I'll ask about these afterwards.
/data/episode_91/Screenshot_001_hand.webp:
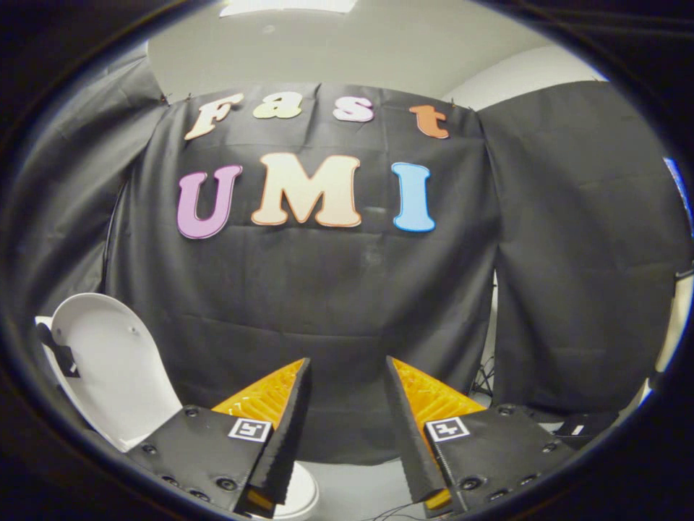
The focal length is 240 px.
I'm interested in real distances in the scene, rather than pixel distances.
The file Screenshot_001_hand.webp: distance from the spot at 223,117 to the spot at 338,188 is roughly 64.8 cm
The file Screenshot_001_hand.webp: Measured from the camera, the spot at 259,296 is 67.8 cm away.
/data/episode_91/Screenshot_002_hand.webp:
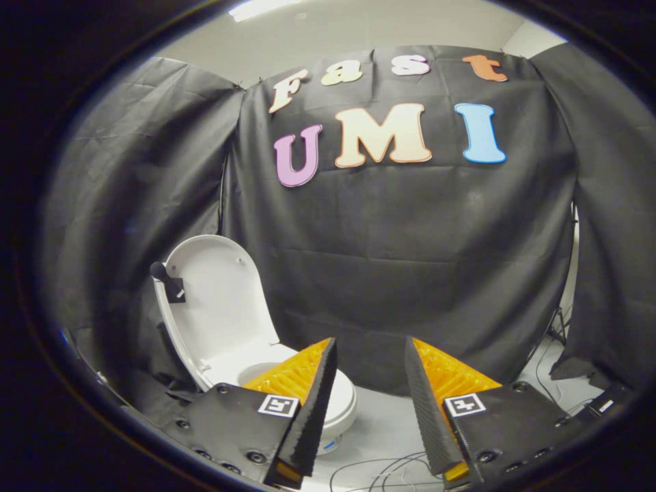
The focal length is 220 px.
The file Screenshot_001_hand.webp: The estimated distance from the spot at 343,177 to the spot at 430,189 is 31.3 cm.
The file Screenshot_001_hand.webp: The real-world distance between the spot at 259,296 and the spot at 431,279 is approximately 55.2 cm.
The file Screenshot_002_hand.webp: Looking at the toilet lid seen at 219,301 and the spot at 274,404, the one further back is the toilet lid seen at 219,301.
